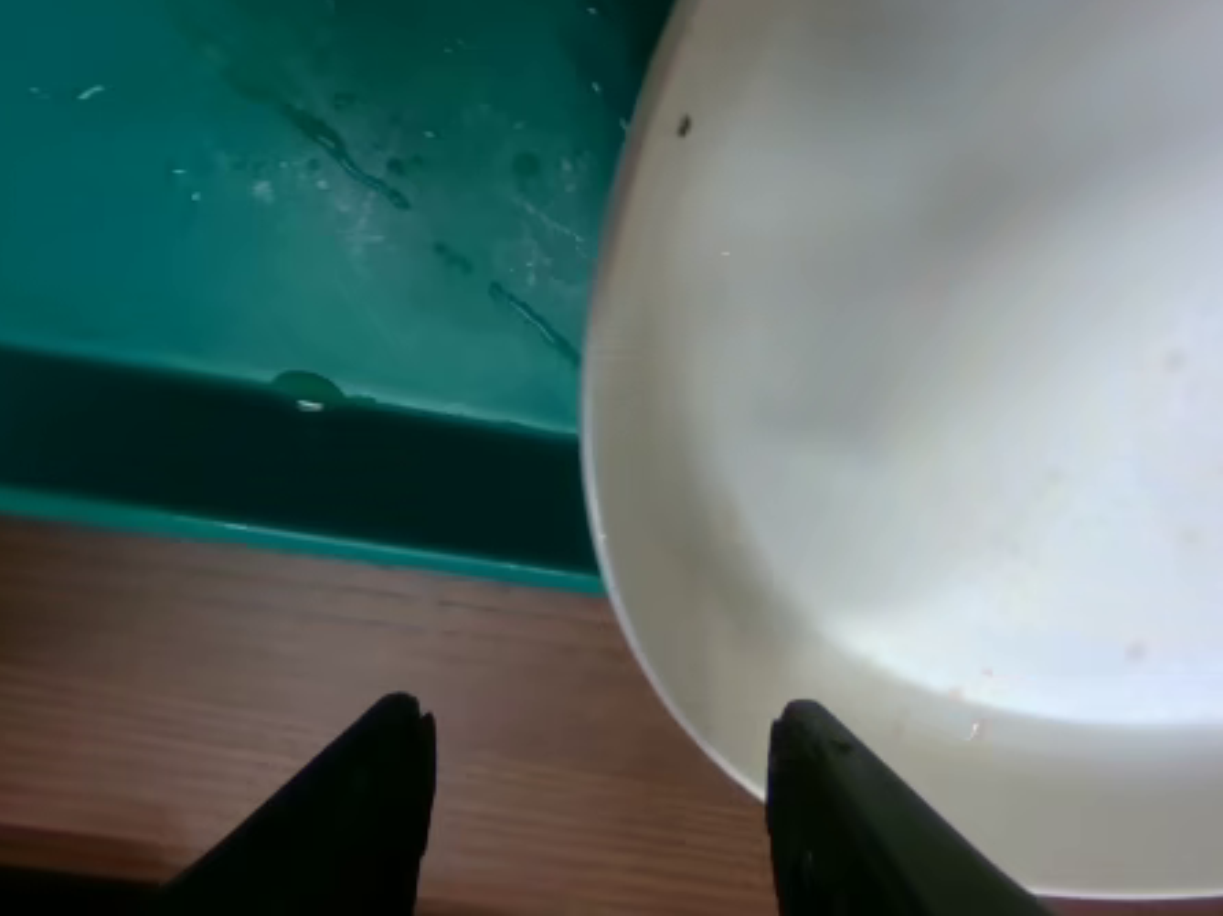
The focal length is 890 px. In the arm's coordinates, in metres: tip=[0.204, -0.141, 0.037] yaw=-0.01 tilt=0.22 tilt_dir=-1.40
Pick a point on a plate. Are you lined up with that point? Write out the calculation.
Plate: pixel (1032, 335)
Where the gripper would land: (586, 511)
Gap right in the image ≈ 0.057 m
Gap up in the image ≈ 0.025 m
Image right, in the arm's axes = (cos(yaw), sin(yaw)) = (cos(-0.01), sin(-0.01)) = (1.000, -0.010)
Image up, in the arm's axes = (-sin(yaw), cos(yaw)) = (0.010, 1.000)
Move = gap right × image right + gap up × image up = 0.057 × (1.000, -0.010) + 0.025 × (0.010, 1.000) = (0.057, 0.024) m
Target = tip + move = (0.204, -0.141) + (0.057, 0.024) = (0.261, -0.117) m
Distance to move = √(0.057² + 0.024²) = 0.062 m
Lined up (within 0.02 m)? 0.062 ≥ 0.02, so no
